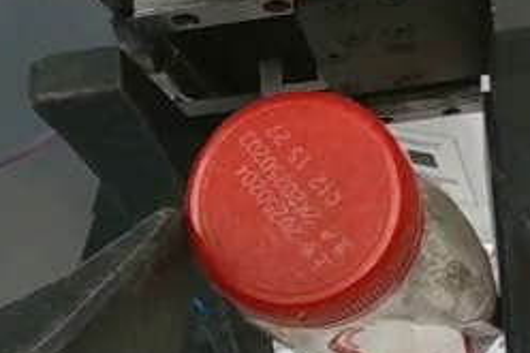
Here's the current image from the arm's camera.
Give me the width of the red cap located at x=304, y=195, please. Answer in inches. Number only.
1.5
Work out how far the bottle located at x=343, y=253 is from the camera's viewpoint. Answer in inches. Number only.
5.3
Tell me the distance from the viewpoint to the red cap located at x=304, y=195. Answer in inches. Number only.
5.5
